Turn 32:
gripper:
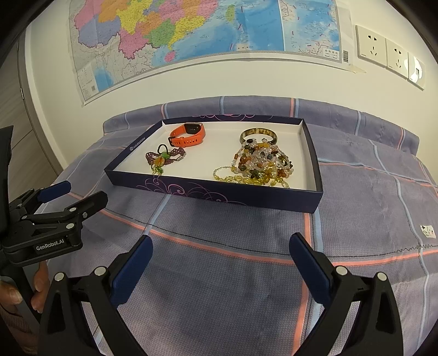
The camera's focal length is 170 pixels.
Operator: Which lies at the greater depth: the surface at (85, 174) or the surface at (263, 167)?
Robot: the surface at (85, 174)
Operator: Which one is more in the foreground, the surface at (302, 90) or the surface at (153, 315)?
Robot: the surface at (153, 315)
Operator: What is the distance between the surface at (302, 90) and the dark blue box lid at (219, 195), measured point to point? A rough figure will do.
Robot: roughly 13 in
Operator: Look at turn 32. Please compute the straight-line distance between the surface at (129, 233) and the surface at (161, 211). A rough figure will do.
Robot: roughly 2 in
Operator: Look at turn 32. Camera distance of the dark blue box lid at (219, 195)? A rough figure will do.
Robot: roughly 7 in
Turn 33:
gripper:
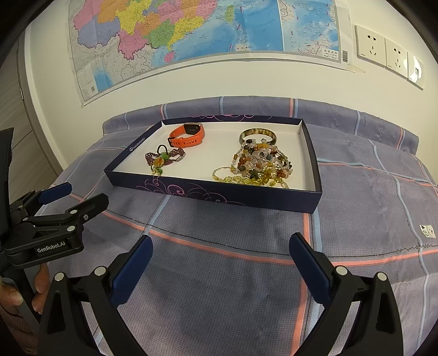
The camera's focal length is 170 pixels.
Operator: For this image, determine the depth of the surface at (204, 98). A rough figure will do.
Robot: roughly 15 in
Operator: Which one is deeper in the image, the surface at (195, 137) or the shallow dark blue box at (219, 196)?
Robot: the surface at (195, 137)
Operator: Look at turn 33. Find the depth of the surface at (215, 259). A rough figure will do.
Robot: roughly 5 in
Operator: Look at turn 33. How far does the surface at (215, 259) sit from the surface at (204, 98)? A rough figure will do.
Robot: roughly 15 in
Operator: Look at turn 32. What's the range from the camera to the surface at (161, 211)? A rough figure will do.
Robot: roughly 7 in
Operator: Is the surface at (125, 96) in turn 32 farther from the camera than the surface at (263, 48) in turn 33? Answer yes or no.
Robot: yes
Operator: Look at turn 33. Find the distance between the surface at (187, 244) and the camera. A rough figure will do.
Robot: roughly 6 in
